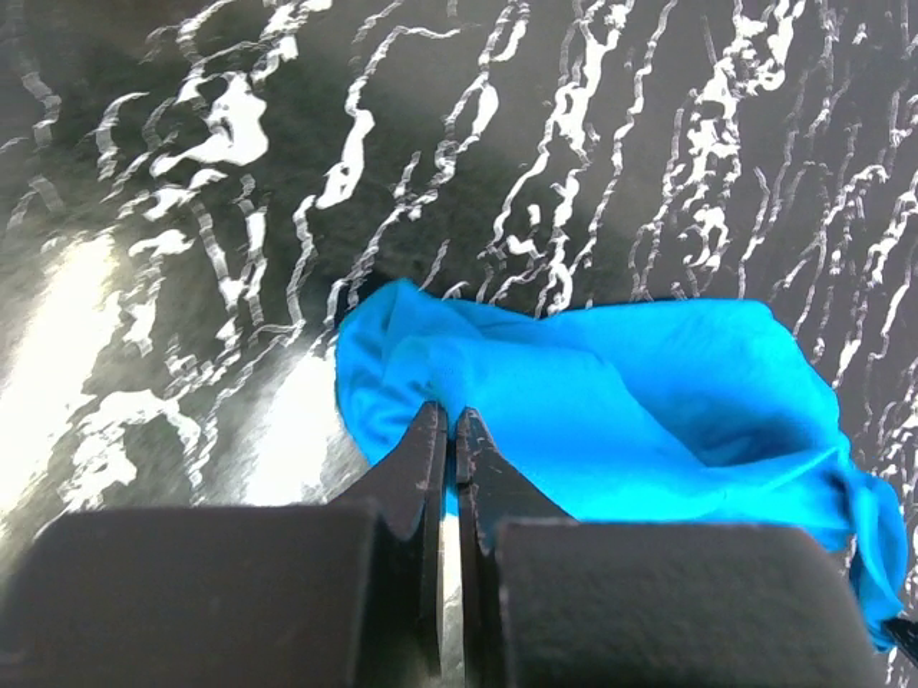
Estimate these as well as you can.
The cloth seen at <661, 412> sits 245 mm from the gripper's fingertips.
